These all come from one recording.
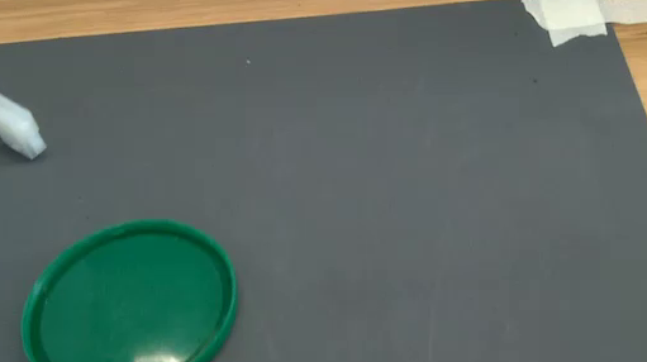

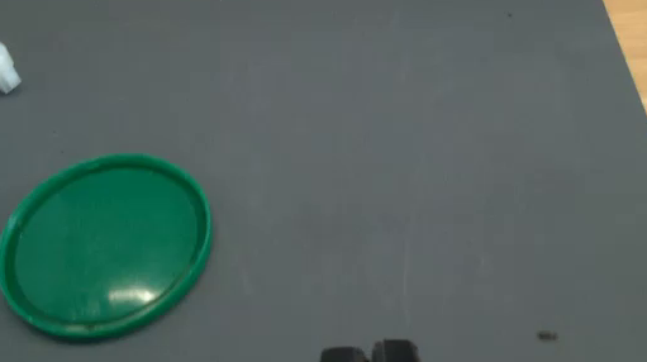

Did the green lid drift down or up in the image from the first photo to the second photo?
up
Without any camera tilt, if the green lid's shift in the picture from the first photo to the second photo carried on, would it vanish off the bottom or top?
top
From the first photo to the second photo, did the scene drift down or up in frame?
up
